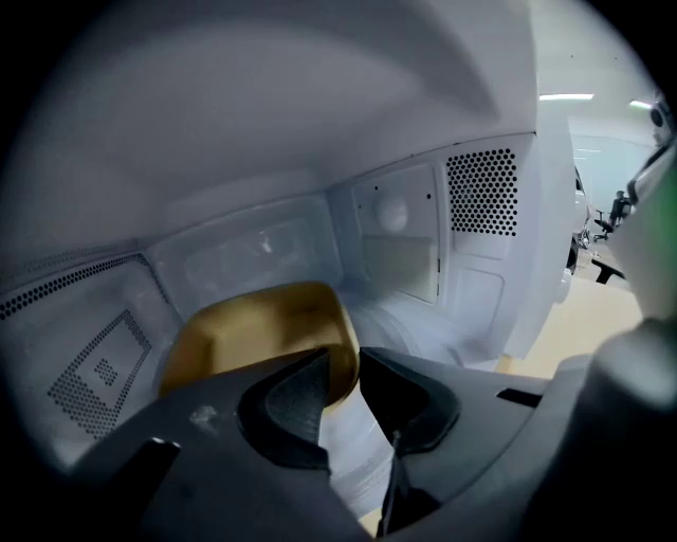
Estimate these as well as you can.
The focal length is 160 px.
Q: Could you estimate how far the spot at column 431, row 385 is from the camera?
A. 9.3 cm
B. 2.3 cm
C. 18.6 cm
D. 4.6 cm
A: D
